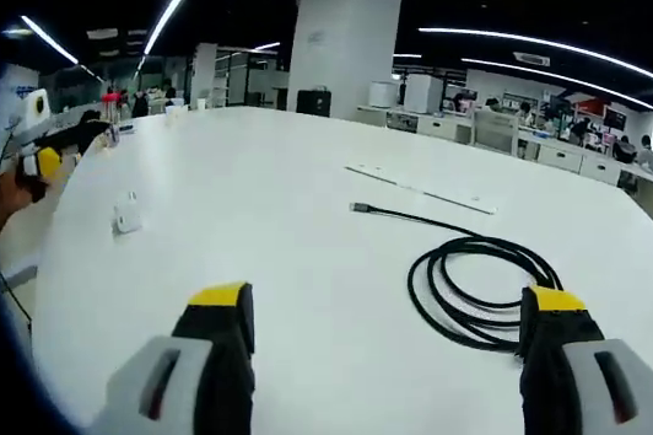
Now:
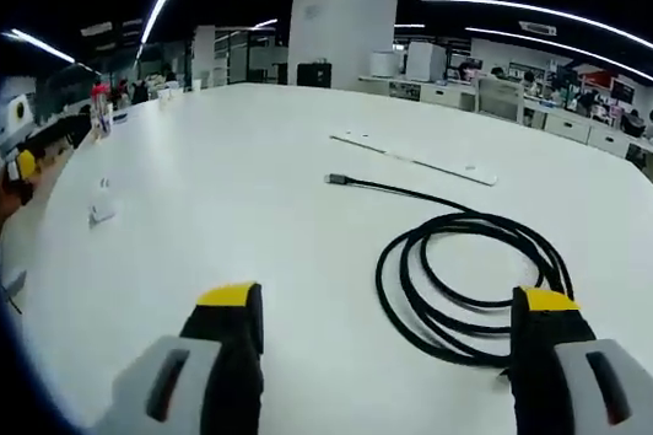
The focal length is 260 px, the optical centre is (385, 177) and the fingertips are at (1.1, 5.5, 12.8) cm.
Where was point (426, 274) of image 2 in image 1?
[449, 285]
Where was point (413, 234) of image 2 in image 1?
[433, 253]
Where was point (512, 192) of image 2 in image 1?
[512, 219]
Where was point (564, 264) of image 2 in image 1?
[557, 279]
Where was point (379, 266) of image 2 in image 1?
[409, 278]
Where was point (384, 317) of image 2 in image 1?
[419, 316]
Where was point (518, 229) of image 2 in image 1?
[519, 250]
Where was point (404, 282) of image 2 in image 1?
[433, 290]
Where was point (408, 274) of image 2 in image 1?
[434, 285]
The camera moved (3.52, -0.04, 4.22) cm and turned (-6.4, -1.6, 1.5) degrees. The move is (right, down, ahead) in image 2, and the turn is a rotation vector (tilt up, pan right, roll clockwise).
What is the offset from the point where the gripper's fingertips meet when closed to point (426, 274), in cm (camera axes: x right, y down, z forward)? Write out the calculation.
Match in image 1: (449, 285)
Lens distortion: too large to triangulate
Estimated depth ≈ 18.1 cm
Right of the camera ≈ 3.0 cm
Down from the camera ≈ 7.2 cm
Offset = (right, down, depth) − fingertips = (3.0, 7.2, 18.1) − (1.1, 5.5, 12.8) = (1.9, 1.7, 5.3) cm
Is that point where the fingertips would close? no
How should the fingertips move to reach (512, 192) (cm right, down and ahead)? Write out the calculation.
Match in image 1: (512, 219)
Lens distortion: too large to triangulate
Estimated depth ≈ 32.6 cm
Right of the camera ≈ 17.3 cm
Down from the camera ≈ 2.0 cm
Offset = (right, down, depth) − fingertips = (17.3, 2.0, 32.6) − (1.1, 5.5, 12.8) = (16.2, -3.5, 19.8) cm
Is that point where the fingertips would close? no
